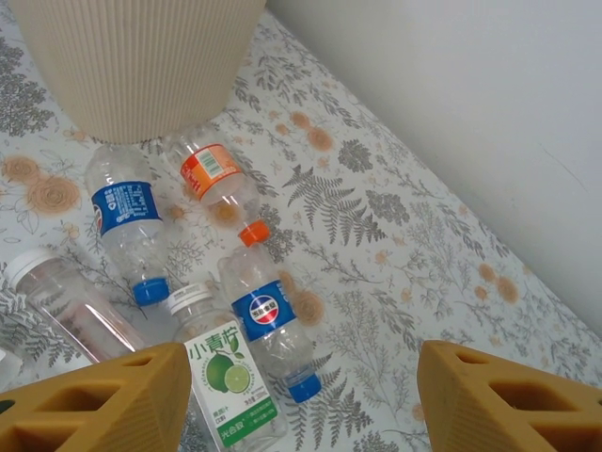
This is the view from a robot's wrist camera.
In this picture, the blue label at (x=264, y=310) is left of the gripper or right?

left

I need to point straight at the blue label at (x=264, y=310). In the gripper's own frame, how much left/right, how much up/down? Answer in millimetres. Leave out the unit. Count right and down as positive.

-36, 153

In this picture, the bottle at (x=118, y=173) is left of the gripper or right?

left

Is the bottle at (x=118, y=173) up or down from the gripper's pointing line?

down

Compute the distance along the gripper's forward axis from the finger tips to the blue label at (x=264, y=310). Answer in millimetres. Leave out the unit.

208

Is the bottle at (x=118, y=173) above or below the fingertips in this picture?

above

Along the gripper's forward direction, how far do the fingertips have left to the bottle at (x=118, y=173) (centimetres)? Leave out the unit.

26.5

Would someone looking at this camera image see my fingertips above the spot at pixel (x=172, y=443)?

yes

